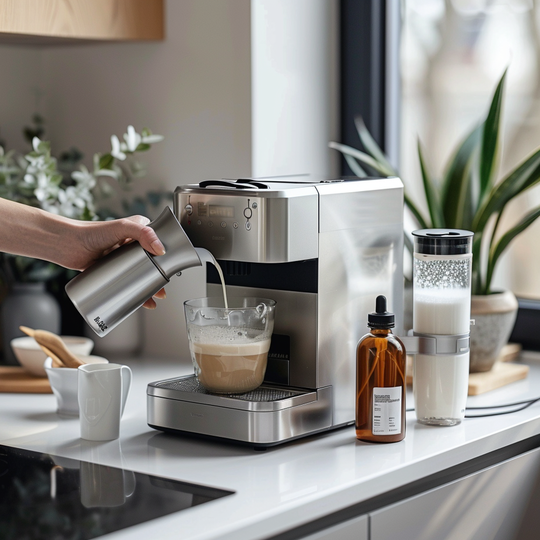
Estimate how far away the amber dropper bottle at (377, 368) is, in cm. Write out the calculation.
Edge pixels: (381, 294), (380, 442)
Real size ≈ 16.9 cm
Size in the image = √((381 - 380)² + (442 - 294)²) = 148 px
Focal length ≈ 1460 px
Depth = focal length × real size / size in the image = 1460 × 16.9 / 148 = 166.7 cm
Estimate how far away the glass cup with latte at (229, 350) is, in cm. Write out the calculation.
Edge pixels: (229, 298), (229, 393)
Real size ≈ 10.9 cm
Size in the image = 393 - 298 = 95 px
Depth = focal length × real size / size in the image = 1460 × 10.9 / 95 = 167.5 cm
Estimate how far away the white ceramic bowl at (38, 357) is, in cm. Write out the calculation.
Edge pixels: (11, 347), (93, 346)
Real size ≈ 11.6 cm
Size in the image = √((93 - 11)² + (347 - 346)²) = 82 px
Depth = focal length × real size / size in the image = 1460 × 11.6 / 82 = 206.5 cm
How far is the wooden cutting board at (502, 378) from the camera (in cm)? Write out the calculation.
Edge pixels: (468, 388), (528, 366)
Real size ≈ 8.7 cm
Size in the image = √((528 - 468)² + (388 - 366)²) = 64 px
Depth = focal length × real size / size in the image = 1460 × 8.7 / 64 = 198.5 cm
